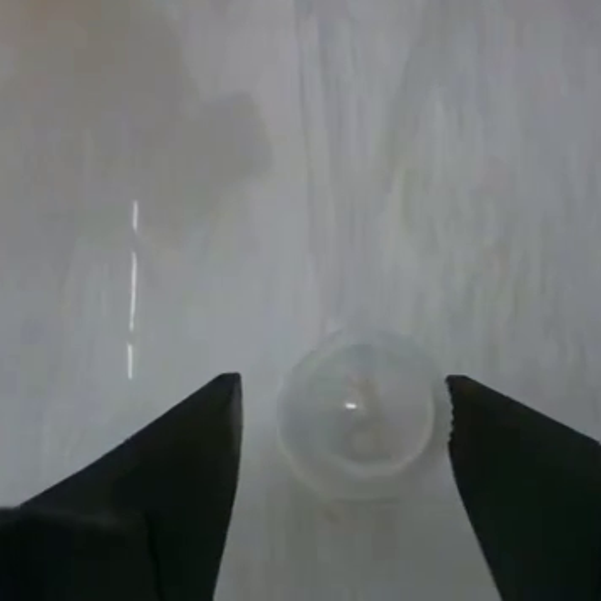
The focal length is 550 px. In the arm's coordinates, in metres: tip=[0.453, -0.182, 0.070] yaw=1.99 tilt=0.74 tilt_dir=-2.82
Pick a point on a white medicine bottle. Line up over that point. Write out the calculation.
White medicine bottle: at (358, 419)
Where the gripper would land: (308, 446)
Offset right in the image ≈ 0.017 m
Offset up in the image ≈ 0.009 m
Image right, in the arm's axes = (cos(yaw), sin(yaw)) = (cos(1.99), sin(1.99)) = (-0.407, 0.913)
Image up, in the arm's axes = (-sin(yaw), cos(yaw)) = (-0.913, -0.407)
Move = offset right * image right + offset up * image up = 0.017 * (-0.407, 0.913) + 0.009 * (-0.913, -0.407) = (-0.015, 0.012) m
Goal = tip + move = (0.453, -0.182) + (-0.015, 0.012) = (0.438, -0.170) m
Distance to move = sqrt((-0.015)^2 + 0.012^2) = 0.019 m
Lined up before moving (within 0.02 m)? 0.019 < 0.02, so yes
